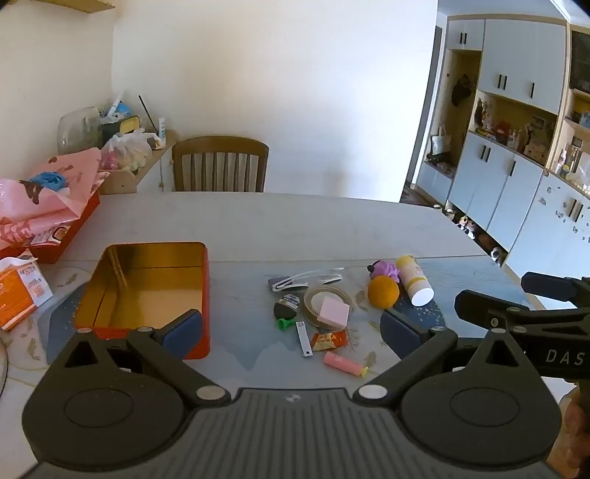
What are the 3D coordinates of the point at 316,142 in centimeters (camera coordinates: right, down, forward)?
(12.8, -52.4, 132.7)

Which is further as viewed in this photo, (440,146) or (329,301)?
(440,146)

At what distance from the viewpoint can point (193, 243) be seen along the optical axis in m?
0.432

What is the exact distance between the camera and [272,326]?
391 mm

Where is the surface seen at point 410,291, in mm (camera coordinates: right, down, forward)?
(208, 80, 445)

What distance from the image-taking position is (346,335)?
38.7cm

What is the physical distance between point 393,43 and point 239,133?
3.053 ft

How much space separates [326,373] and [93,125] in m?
1.009

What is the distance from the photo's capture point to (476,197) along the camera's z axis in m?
2.167

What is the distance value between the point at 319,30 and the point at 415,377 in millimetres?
1396

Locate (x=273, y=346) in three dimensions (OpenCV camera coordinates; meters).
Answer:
(-0.024, 0.138, 0.362)

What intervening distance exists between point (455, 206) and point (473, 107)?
106.5 cm

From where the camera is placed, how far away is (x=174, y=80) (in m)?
1.020

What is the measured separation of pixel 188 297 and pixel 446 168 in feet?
10.111

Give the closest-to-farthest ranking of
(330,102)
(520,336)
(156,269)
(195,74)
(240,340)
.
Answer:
(520,336), (240,340), (156,269), (195,74), (330,102)

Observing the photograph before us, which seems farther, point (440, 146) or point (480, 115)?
point (440, 146)

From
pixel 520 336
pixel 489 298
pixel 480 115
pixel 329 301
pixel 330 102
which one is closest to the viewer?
pixel 520 336

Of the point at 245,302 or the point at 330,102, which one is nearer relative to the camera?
the point at 245,302

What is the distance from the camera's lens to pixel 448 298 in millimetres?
475

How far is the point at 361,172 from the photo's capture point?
1.464 m

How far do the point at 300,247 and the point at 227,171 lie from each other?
2.818 ft

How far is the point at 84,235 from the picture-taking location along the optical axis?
50.7cm

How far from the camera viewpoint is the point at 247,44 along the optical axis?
0.990 meters
